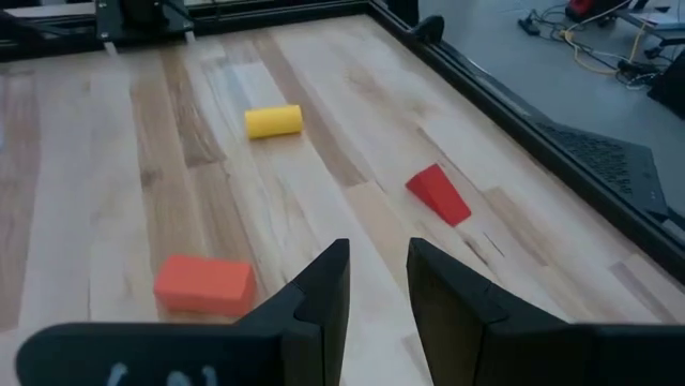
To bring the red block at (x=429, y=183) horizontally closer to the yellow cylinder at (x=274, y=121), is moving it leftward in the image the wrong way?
no
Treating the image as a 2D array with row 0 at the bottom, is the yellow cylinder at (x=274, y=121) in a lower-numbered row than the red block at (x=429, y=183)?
no
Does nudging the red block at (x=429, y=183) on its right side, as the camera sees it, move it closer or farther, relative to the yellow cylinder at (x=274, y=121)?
closer
